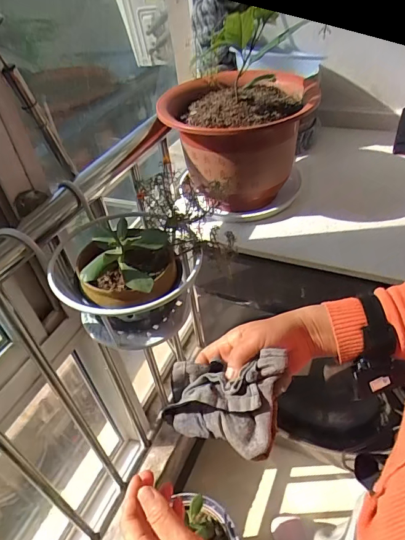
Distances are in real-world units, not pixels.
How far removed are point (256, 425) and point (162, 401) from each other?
3.000 ft

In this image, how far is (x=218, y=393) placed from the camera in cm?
41.2

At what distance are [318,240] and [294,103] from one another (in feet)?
0.921

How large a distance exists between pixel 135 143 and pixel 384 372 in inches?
22.72

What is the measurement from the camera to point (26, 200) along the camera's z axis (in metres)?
0.614

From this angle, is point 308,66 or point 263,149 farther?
point 308,66

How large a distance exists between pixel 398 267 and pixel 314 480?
837 mm

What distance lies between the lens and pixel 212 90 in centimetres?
88.3

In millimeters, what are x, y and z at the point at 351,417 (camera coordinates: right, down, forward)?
(380, 375, 1017)

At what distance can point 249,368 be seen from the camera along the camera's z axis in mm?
415

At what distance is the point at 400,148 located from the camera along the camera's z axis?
0.991 metres

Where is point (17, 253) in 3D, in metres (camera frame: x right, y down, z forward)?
(-0.259, -0.024, 0.559)

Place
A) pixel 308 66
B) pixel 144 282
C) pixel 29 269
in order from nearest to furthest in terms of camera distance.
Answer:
pixel 144 282, pixel 29 269, pixel 308 66

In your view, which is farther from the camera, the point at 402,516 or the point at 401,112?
the point at 401,112

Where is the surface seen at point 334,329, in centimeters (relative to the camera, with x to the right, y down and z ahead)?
(14.8, 6.7, 44.7)

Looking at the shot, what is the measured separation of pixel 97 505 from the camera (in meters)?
1.017

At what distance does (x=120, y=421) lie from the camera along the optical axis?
110.3cm

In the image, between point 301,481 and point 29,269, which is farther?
point 301,481

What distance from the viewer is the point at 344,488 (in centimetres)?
122.5

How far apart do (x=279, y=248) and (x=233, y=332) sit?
36.7 cm

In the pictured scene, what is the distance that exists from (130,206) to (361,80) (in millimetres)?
998

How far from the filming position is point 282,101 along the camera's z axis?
80.6 centimetres

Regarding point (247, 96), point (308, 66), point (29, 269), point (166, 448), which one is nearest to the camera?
point (29, 269)
